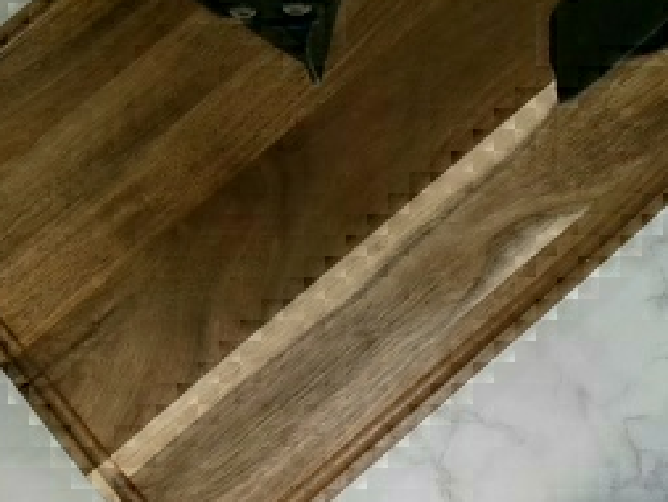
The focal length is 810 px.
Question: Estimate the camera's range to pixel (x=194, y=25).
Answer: 17.8 inches

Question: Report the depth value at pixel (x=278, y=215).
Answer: 17.3 inches

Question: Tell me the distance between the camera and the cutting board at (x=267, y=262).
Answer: 17.2 inches

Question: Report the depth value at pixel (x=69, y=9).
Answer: 17.8 inches

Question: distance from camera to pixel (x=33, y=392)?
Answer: 16.7 inches

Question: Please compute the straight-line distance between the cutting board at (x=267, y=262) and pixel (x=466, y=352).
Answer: 4.6 inches

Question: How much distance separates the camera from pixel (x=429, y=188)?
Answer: 17.5 inches

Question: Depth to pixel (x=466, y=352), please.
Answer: 17.3 inches

